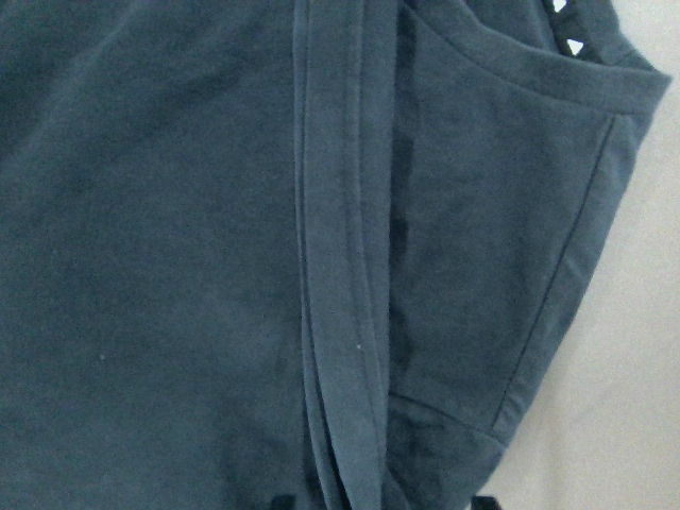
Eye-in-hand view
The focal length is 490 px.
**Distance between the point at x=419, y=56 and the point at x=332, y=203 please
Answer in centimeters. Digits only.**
6.7

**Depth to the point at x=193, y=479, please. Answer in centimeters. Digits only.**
17.3

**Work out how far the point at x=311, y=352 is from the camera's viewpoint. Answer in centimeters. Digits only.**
17.7

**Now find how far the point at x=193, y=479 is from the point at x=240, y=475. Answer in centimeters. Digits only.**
1.6

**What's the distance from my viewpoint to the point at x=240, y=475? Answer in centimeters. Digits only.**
17.5

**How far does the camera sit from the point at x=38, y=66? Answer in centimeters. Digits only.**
18.7

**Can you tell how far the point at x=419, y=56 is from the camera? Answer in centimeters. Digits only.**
18.8

